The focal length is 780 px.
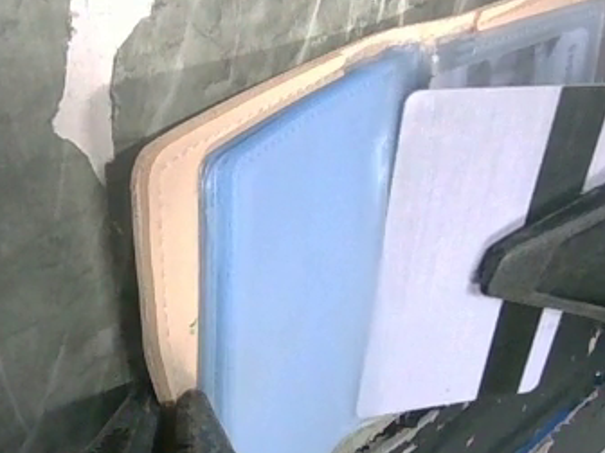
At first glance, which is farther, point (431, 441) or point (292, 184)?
point (431, 441)

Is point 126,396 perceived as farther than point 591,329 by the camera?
No

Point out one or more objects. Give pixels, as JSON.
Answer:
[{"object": "clear-blue plastic sleeve", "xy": [288, 274]}]

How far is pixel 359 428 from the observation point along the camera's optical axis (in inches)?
8.52

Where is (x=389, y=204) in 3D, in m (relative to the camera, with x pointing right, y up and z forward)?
(0.018, 0.004, 0.175)

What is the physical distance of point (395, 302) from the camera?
188 millimetres

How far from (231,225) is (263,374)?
0.123 ft

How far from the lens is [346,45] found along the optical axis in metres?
0.16

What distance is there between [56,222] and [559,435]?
287 mm

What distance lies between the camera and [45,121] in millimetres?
113

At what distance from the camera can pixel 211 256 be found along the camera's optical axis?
0.446 feet

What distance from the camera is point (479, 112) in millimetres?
172

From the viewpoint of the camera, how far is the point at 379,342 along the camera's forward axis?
0.19 m

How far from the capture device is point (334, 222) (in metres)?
0.16

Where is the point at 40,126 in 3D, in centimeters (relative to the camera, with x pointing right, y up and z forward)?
(-3.9, 1.5, 11.3)

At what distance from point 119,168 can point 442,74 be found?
0.273 feet

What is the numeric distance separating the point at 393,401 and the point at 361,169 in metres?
0.07

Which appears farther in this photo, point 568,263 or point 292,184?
point 568,263
